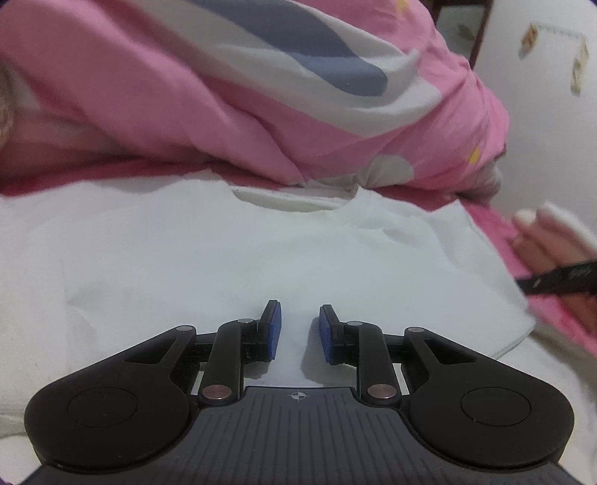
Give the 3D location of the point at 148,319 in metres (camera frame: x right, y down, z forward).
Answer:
(-0.070, 0.034, 0.112)

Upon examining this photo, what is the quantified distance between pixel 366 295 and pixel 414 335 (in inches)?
3.53

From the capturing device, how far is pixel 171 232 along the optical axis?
17.2 centimetres

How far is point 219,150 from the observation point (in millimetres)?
233

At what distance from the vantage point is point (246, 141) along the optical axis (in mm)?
239

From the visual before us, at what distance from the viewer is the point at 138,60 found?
144 millimetres

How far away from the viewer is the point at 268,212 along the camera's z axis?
23.1cm

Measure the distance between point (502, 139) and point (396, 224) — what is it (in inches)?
22.16

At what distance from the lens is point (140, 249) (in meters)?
0.15

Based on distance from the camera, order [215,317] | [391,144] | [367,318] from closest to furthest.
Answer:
[215,317] → [367,318] → [391,144]

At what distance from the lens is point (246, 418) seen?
0.05m

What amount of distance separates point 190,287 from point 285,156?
0.18 meters

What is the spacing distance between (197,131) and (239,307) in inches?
6.03

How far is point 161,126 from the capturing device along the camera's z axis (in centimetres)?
19.3

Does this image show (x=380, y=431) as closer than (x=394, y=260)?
Yes

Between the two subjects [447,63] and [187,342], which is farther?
[447,63]

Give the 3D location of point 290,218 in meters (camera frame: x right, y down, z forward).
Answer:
(-0.009, -0.023, 0.234)
